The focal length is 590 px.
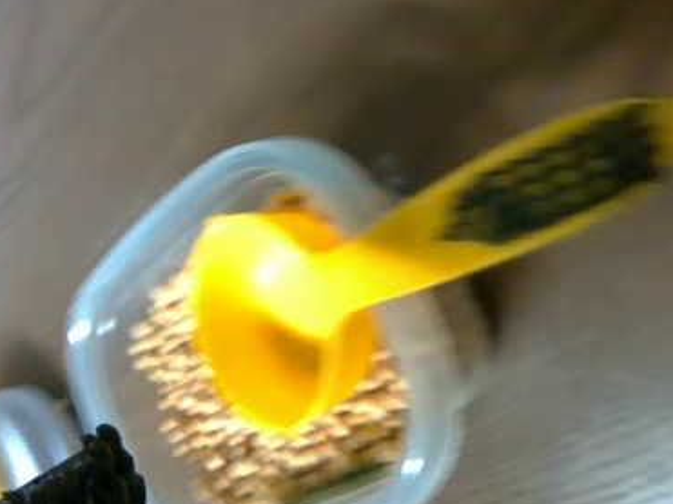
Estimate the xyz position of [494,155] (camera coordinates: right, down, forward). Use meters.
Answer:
(0.034, -0.020, 0.121)

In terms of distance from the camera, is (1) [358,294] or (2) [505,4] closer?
(1) [358,294]

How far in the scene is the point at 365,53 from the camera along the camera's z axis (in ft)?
0.759

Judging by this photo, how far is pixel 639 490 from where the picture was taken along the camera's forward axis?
179 millimetres

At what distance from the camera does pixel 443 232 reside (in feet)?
0.423

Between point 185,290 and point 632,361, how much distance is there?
163 mm

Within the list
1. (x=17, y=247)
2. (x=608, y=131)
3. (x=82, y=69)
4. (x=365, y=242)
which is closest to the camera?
(x=608, y=131)

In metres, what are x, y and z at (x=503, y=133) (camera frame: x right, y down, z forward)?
(0.058, -0.041, 0.197)

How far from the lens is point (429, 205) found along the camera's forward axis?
0.131 metres

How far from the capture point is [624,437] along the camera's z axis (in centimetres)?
18.0

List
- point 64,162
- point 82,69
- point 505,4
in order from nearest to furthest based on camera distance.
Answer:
1. point 505,4
2. point 82,69
3. point 64,162

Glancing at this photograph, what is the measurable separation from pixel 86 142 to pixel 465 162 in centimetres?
25.0

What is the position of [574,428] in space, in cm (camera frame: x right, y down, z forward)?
(8.1, 6.0, 19.1)

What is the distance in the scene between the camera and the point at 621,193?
0.103 m

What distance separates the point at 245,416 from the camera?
7.26 inches

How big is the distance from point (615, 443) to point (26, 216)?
0.393m

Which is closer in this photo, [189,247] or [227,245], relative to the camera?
[227,245]

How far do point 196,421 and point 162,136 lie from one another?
0.497ft

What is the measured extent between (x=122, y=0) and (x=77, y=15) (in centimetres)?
4.5

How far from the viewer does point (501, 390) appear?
20.8 cm

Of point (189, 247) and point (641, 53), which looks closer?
point (641, 53)

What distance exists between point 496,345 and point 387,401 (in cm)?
5.2

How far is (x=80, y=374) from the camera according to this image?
24.6cm
